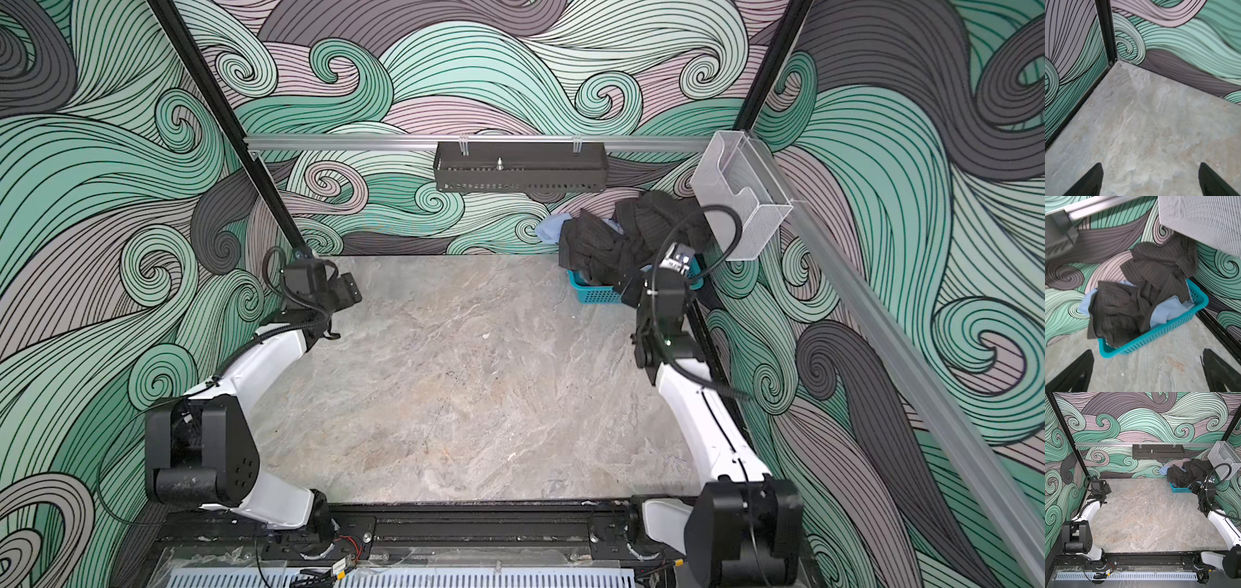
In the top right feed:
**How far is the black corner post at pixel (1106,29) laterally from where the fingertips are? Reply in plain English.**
13.7 cm left, more or less.

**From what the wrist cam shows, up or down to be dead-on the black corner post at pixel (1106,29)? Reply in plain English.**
Up, in the image.

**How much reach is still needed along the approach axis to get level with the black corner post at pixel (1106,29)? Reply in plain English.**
36.6 cm or so.

